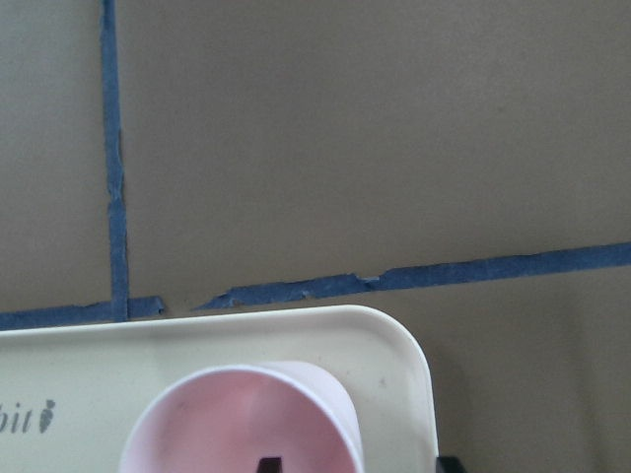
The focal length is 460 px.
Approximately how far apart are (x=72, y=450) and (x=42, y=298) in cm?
8.1

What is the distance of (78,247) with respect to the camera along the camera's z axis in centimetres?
24.7

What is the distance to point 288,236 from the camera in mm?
228

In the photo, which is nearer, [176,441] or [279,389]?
[176,441]

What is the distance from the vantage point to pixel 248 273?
229 mm

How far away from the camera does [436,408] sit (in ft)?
0.676

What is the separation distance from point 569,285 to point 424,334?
0.222 ft

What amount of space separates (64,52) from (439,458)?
0.961 ft

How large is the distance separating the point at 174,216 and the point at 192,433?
0.112m

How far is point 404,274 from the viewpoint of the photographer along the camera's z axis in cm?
21.6

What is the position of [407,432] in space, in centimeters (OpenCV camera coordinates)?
(4.1, 8.8, 20.4)

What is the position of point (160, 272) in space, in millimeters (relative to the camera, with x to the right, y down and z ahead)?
(-81, 20, 237)

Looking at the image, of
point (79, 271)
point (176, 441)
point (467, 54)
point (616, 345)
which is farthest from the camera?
point (79, 271)

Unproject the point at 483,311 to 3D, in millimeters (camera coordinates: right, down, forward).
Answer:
(76, 35, 208)

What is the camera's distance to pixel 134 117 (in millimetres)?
252

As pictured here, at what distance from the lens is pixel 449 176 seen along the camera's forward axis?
0.718 feet

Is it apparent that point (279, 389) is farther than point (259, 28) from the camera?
No

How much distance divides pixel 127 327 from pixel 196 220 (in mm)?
64

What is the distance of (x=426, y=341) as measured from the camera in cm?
21.1

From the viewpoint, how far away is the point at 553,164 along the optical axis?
212 mm

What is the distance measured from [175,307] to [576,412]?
193 millimetres

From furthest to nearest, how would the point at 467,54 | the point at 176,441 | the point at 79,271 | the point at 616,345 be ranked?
the point at 79,271, the point at 467,54, the point at 616,345, the point at 176,441

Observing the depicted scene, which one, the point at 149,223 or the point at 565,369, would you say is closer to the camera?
the point at 565,369
